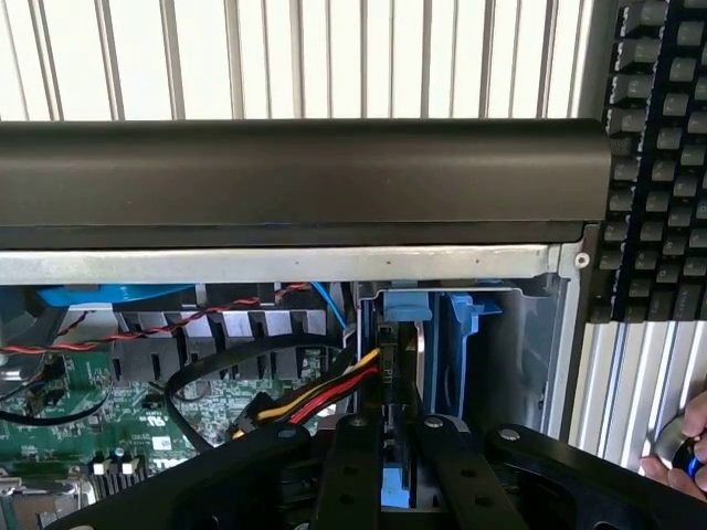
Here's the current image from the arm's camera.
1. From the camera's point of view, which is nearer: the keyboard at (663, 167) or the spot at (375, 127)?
spot at (375, 127)
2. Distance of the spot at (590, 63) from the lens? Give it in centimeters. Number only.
28.3
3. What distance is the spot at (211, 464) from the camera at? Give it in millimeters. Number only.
88
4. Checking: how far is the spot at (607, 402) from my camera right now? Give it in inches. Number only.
14.1
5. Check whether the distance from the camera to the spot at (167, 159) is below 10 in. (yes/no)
Yes.
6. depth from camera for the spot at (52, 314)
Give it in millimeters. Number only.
176
